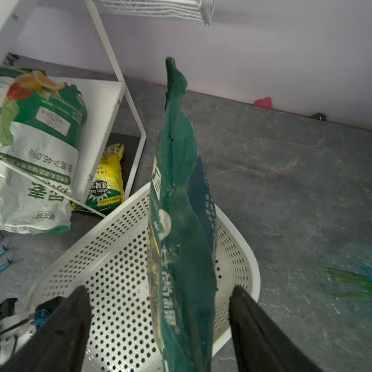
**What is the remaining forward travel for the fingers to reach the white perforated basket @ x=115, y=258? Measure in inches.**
9.9 in

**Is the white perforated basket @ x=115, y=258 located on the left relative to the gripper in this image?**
yes

